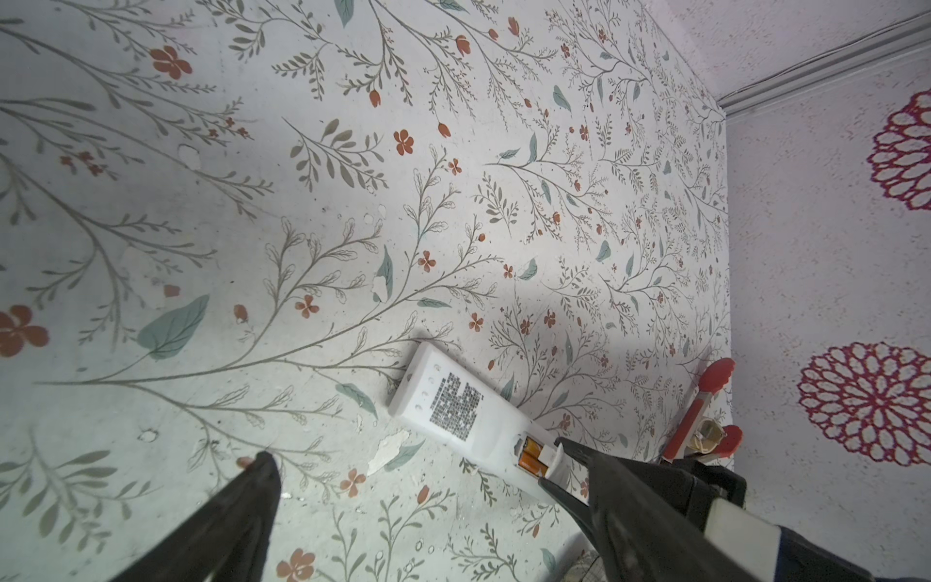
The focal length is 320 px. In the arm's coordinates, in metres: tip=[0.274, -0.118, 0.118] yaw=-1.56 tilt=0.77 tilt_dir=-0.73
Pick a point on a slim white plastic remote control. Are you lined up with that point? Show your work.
Slim white plastic remote control: at (444, 403)
Going straight down, the gripper lands at: (325, 394)
Error right in the picture ~ 0.072 m
Error up in the picture ~ -0.011 m
Picture right, in the arm's axes = (cos(yaw), sin(yaw)) = (cos(-1.56), sin(-1.56)) = (0.011, -1.000)
Picture up, in the arm's axes = (-sin(yaw), cos(yaw)) = (1.000, 0.011)
Move = error right * picture right + error up * picture up = 0.072 * (0.011, -1.000) + (-0.011) * (1.000, 0.011) = (-0.010, -0.072) m
New position = tip + move = (0.274, -0.118) + (-0.010, -0.072) = (0.264, -0.190) m
Distance to move = sqrt((-0.010)**2 + (-0.072)**2) = 0.073 m
Lined up (within 0.02 m)? 0.073 >= 0.02, so no
